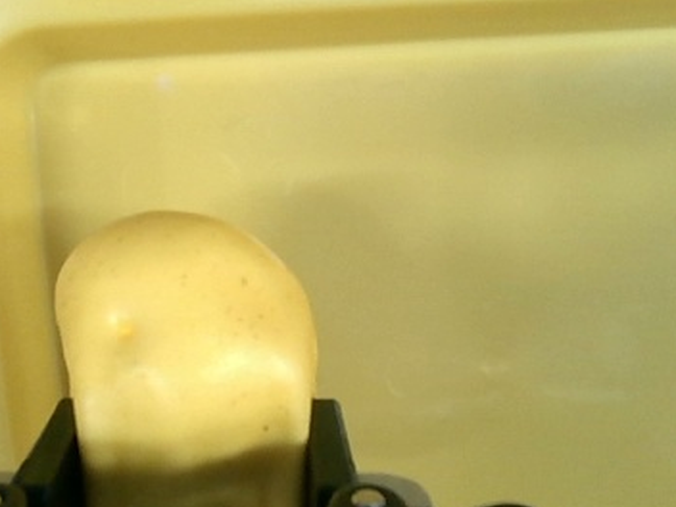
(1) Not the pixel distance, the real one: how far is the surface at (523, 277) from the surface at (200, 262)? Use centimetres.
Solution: Approximately 14.2 cm.
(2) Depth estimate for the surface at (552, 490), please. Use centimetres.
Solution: Approximately 27.9 cm.
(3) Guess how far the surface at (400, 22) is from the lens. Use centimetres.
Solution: Approximately 22.1 cm.
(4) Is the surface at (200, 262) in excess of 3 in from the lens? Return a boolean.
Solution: True
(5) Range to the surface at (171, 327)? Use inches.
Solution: Approximately 5.4 in.
